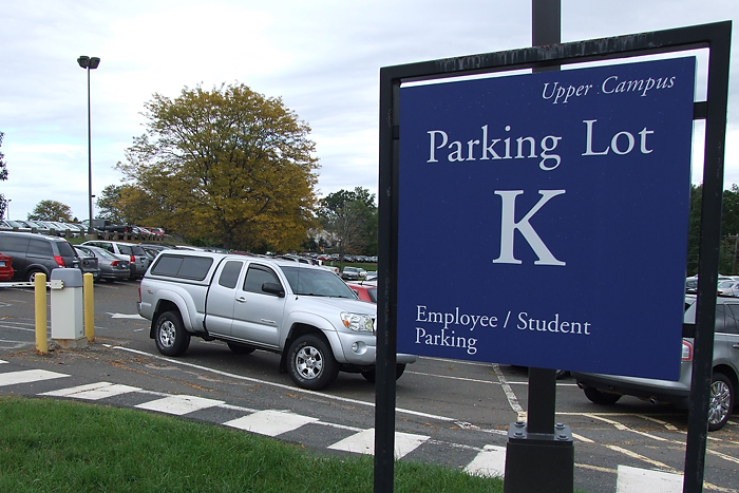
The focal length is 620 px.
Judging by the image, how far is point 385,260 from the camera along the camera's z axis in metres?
3.41

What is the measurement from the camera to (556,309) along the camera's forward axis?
10.0 feet

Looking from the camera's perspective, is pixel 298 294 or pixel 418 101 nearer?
pixel 418 101

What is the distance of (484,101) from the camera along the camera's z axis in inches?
126

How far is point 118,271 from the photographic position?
26344mm

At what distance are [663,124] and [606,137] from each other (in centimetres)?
25

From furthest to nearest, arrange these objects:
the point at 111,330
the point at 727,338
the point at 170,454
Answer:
the point at 111,330 > the point at 727,338 > the point at 170,454

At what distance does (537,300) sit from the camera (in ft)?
10.1

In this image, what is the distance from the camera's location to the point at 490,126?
125 inches

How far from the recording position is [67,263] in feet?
71.3

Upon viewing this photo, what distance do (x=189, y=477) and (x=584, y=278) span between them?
9.79ft

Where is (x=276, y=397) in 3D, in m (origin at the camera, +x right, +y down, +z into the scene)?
(-1.27, 2.05, 8.43)

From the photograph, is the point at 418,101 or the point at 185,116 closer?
the point at 418,101

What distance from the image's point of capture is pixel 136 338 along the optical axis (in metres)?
13.2

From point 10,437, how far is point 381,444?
3.30 m

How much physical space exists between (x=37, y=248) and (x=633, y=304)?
2268 centimetres

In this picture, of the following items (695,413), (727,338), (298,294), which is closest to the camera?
(695,413)

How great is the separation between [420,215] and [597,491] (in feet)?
10.5

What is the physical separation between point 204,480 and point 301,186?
108ft

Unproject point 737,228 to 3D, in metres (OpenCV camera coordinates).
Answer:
(37.03, -1.81, 62.56)

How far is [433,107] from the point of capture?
3.30 m

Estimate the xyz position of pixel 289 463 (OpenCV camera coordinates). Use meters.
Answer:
(-0.60, 1.64, 4.70)

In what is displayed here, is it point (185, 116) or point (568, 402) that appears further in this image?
point (185, 116)
